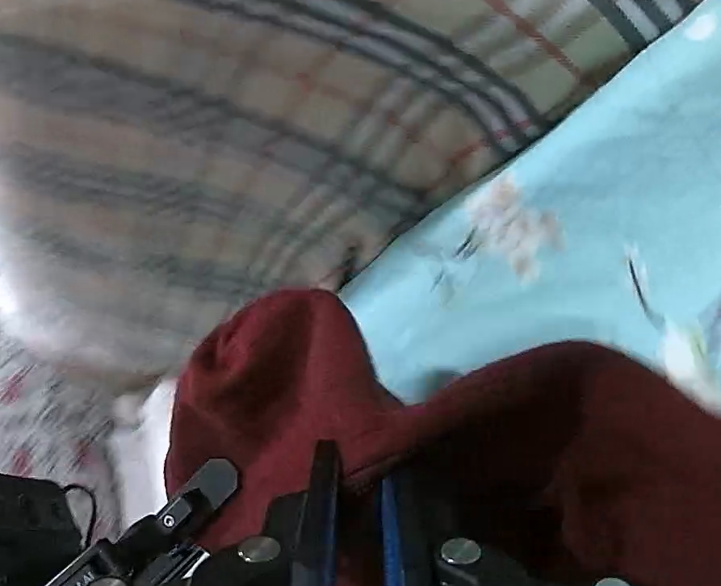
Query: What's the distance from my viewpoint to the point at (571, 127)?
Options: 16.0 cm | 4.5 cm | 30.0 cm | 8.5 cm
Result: 16.0 cm
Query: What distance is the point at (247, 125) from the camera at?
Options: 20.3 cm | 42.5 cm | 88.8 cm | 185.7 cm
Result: 20.3 cm
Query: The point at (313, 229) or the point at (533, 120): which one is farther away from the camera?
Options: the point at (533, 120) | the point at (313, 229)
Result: the point at (313, 229)
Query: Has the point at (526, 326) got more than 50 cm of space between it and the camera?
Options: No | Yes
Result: No
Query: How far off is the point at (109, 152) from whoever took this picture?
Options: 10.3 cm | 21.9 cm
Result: 21.9 cm
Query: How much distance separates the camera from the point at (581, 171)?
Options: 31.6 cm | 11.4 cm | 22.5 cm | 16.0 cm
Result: 16.0 cm
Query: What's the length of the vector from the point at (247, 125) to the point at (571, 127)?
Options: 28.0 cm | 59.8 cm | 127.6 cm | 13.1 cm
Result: 13.1 cm
